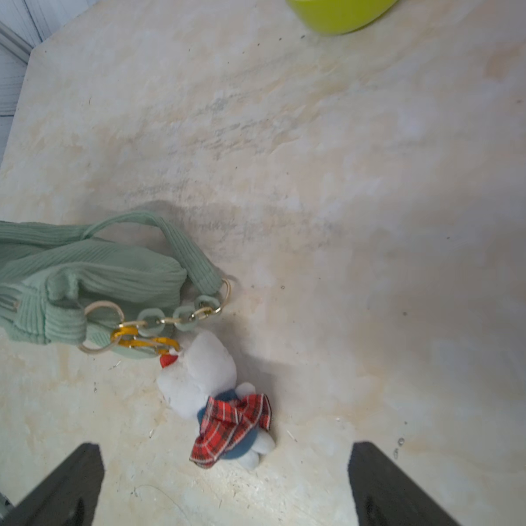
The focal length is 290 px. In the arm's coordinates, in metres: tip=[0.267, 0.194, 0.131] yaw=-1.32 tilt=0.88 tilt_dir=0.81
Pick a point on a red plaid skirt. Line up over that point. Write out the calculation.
Red plaid skirt: pixel (231, 428)
Where the gripper would land: (323, 405)
Error right in the picture ~ -0.049 m
Error up in the picture ~ -0.013 m
Picture right, in the arm's axes = (cos(yaw), sin(yaw)) = (cos(-1.32), sin(-1.32)) = (0.248, -0.969)
Picture up, in the arm's axes = (-sin(yaw), cos(yaw)) = (0.969, 0.248)
Move = error right * picture right + error up * picture up = -0.049 * (0.248, -0.969) + (-0.013) * (0.969, 0.248) = (-0.025, 0.044) m
Goal = tip + move = (0.267, 0.194) + (-0.025, 0.044) = (0.242, 0.238) m
Length of the move = sqrt((-0.025)**2 + 0.044**2) = 0.051 m
Lined up to begin with (within 0.02 m)? 0.051 >= 0.02, so no
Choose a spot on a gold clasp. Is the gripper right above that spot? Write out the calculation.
Gold clasp: pixel (143, 341)
Where the gripper would land: (323, 405)
Error right in the picture ~ -0.115 m
Error up in the picture ~ 0.038 m
Picture right, in the arm's axes = (cos(yaw), sin(yaw)) = (cos(-1.32), sin(-1.32)) = (0.248, -0.969)
Picture up, in the arm's axes = (-sin(yaw), cos(yaw)) = (0.969, 0.248)
Move = error right * picture right + error up * picture up = -0.115 * (0.248, -0.969) + 0.038 * (0.969, 0.248) = (0.008, 0.121) m
Goal = tip + move = (0.267, 0.194) + (0.008, 0.121) = (0.275, 0.315) m
Length of the move = sqrt(0.008**2 + 0.121**2) = 0.121 m
Lined up (within 0.02 m)? 0.121 >= 0.02, so no
